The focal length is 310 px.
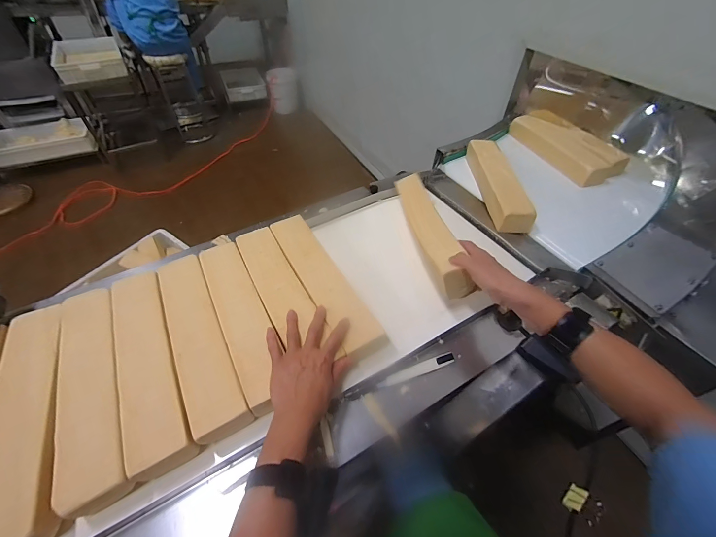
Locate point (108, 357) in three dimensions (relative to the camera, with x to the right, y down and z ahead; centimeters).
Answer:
(-39.4, 14.1, 49.0)

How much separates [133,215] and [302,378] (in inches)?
81.79

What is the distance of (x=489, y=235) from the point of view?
2.527ft

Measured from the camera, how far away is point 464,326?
22.89 inches

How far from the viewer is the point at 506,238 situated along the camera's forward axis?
0.784 metres

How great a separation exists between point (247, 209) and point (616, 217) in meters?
1.975

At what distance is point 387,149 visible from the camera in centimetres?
232.7

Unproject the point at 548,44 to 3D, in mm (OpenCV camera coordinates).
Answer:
(763, -899, 1253)

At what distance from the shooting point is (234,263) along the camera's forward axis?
2.038 ft

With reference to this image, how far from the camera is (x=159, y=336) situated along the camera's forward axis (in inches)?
20.07

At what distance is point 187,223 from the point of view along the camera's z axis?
80.25 inches

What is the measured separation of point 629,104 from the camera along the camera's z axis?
104.2 centimetres

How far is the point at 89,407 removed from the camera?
0.443 metres

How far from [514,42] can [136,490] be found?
6.025 ft

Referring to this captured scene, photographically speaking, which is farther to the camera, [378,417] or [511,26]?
[511,26]

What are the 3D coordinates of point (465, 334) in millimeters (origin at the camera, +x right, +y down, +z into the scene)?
(201, 123, 582)

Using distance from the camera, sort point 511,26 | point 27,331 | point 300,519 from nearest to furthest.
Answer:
point 300,519
point 27,331
point 511,26

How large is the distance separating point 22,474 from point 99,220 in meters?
1.964

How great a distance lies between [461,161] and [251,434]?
3.057ft

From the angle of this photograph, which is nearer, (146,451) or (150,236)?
(146,451)

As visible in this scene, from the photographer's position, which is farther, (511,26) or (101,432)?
(511,26)

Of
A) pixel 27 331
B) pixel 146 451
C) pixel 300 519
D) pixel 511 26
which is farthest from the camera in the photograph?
pixel 511 26

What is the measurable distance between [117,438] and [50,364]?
0.618 feet
